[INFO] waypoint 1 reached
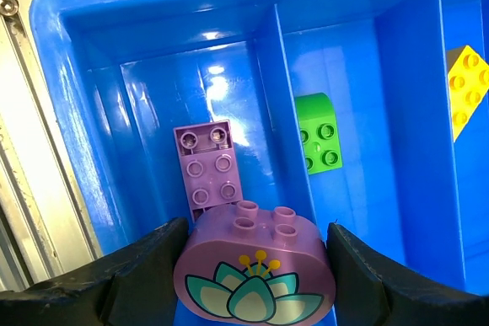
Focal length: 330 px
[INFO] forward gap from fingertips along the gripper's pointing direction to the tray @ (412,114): 8.0 cm
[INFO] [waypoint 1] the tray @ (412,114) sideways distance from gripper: 9.1 cm to the right
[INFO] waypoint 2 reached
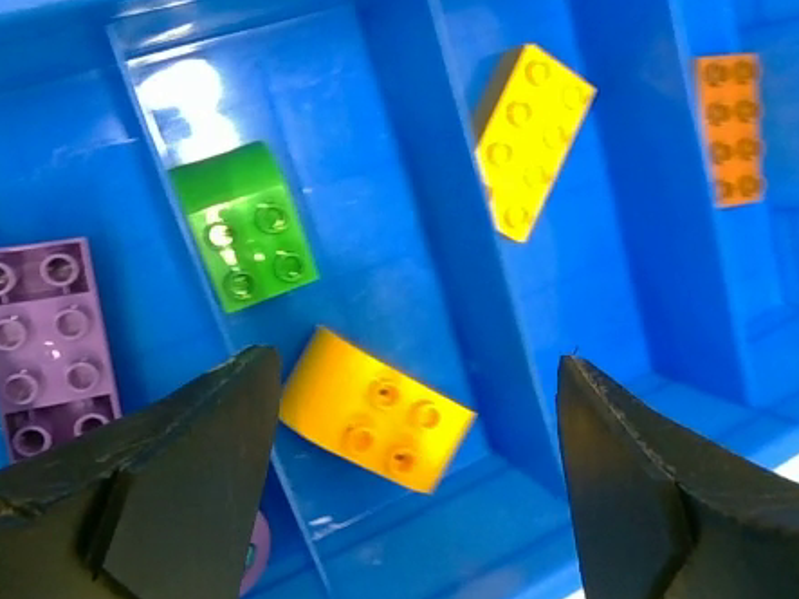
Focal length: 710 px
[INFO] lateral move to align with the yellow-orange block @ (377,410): 1.4 cm to the left
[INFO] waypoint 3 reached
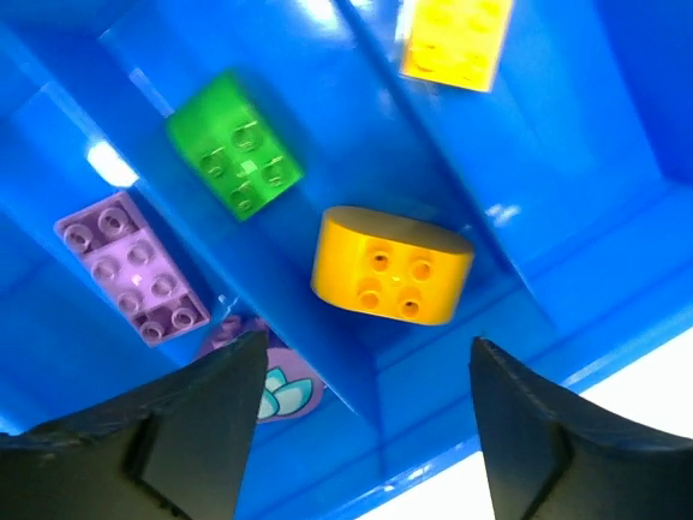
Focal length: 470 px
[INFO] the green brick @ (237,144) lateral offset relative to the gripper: 4.8 cm to the left
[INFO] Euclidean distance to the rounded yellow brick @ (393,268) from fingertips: 3.9 cm
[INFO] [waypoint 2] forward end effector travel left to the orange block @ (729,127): 16.1 cm
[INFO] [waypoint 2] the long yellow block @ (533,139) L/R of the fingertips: right
